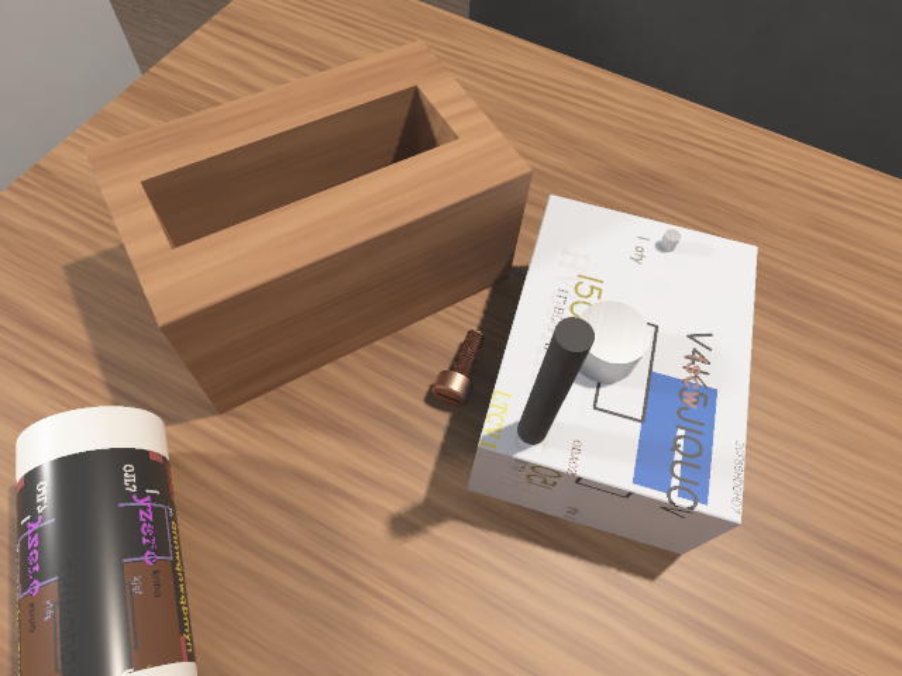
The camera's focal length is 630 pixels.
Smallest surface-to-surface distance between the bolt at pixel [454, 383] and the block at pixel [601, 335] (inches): 0.3
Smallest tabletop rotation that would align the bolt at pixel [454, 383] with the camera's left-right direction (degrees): 68
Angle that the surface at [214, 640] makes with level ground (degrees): 0
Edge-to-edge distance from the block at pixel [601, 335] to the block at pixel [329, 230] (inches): 0.3
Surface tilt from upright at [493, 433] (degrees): 90
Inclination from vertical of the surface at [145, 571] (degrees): 41
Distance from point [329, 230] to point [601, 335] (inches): 3.8
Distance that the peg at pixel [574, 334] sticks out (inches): 2.4
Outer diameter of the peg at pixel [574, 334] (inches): 0.4
